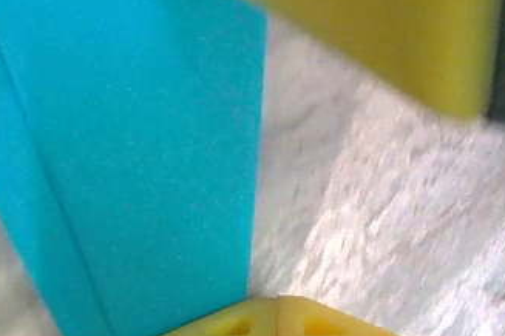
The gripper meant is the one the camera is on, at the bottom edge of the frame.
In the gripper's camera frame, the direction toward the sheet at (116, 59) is up.
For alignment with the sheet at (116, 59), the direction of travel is left.
